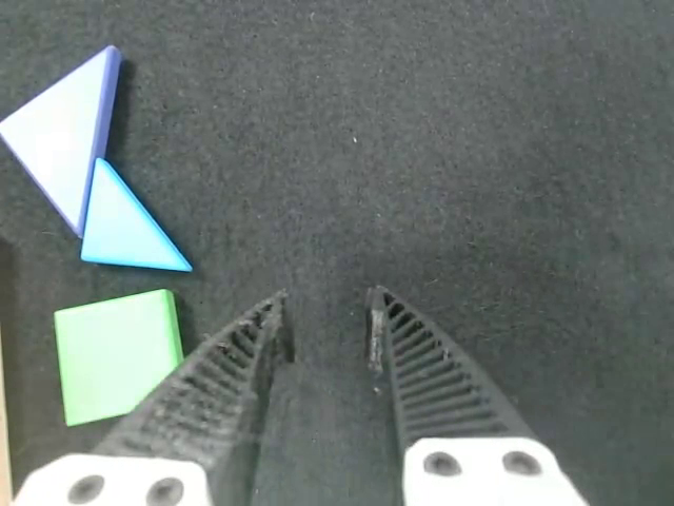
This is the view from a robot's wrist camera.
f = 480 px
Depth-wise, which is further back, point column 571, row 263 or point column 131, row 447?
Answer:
Point column 571, row 263
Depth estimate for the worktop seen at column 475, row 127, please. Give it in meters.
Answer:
0.177 metres
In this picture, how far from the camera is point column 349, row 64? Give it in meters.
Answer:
0.179 metres
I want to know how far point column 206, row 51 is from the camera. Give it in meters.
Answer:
0.178 metres
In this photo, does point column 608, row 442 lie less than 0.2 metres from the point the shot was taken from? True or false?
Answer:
True
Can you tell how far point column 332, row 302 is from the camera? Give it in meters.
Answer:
0.164 metres
